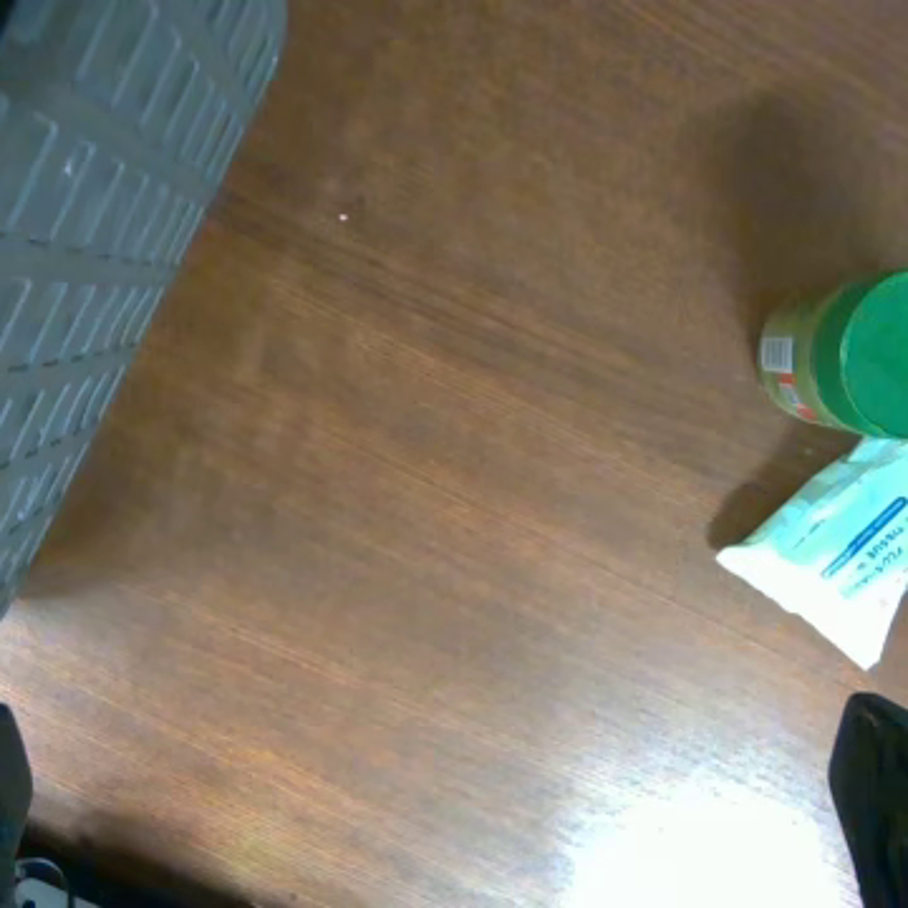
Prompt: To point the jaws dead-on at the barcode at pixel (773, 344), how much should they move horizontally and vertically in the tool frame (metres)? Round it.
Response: 0.15 metres to the right, 0.04 metres down

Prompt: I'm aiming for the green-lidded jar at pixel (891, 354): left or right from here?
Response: right

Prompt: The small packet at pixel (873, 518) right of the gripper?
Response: yes

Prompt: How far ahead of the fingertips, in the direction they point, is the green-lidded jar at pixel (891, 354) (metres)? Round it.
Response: about 0.22 metres

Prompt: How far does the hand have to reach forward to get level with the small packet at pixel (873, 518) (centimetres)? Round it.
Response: about 24 centimetres

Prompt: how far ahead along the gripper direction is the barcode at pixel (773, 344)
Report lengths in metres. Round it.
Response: about 0.28 metres

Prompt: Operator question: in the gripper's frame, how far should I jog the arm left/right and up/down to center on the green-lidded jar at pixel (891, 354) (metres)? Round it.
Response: 0.17 metres to the right, 0.03 metres down

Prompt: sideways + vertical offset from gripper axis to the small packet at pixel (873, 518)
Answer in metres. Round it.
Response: 0.19 metres to the right, 0.11 metres down

